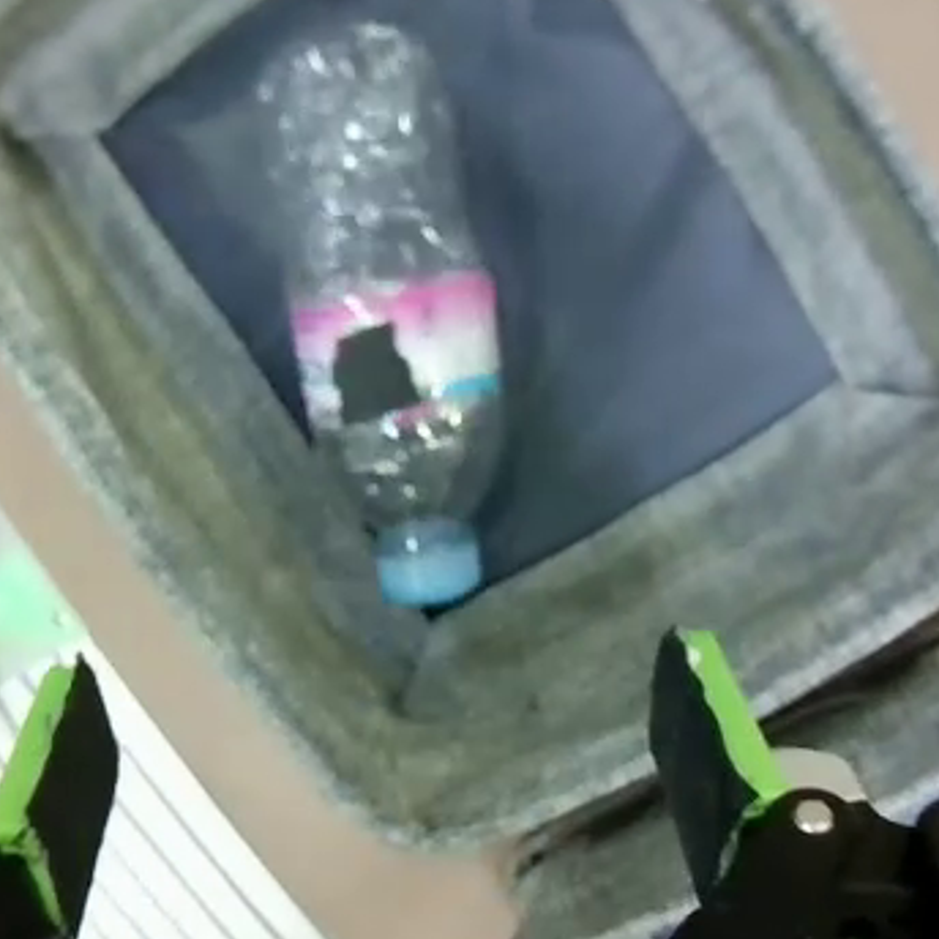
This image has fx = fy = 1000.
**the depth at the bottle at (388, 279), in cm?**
I'd estimate 26.5 cm.

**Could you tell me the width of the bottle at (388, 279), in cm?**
Maybe 5.7 cm.

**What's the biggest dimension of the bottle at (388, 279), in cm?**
I'd guess 17.2 cm.

